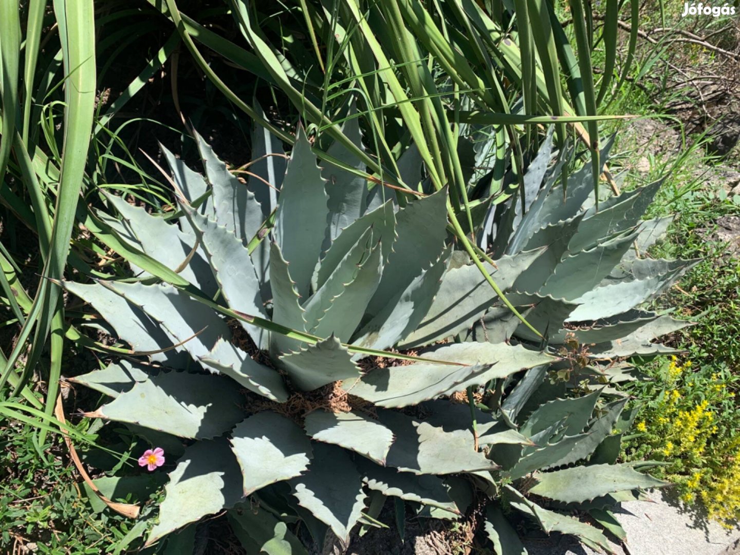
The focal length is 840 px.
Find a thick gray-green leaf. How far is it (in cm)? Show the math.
Pixel: (443, 373)
Edge pixels: (353, 393), (551, 357)
Apparent size = sqrt((551 - 353)^2 + (393 - 357)^2) = 201 px
Real size: about 25.0 cm
Distance = focal length * real size / apparent size = 840 * 25.0 / 201 = 104.5 cm
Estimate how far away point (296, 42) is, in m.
1.322
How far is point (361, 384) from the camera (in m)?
1.071
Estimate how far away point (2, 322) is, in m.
1.163
